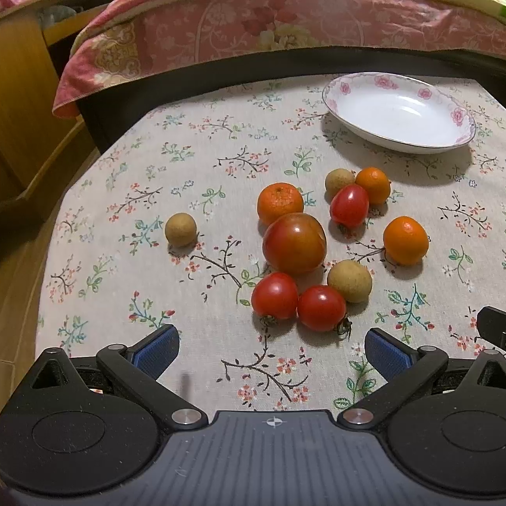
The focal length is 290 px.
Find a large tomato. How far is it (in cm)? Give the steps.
Location: (294, 243)
Endpoints: (270, 264), (320, 225)
Apparent size = √((320 − 270)² + (264 − 225)²) = 63 px
True size ≈ 4.1 cm
Depth = focal length × true size / apparent size = 290 × 4.1 / 63 = 18.9 cm
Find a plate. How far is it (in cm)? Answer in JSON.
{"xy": [399, 113], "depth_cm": 30.1}
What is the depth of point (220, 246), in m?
0.223
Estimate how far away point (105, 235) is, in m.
0.240
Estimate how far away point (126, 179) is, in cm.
28.4
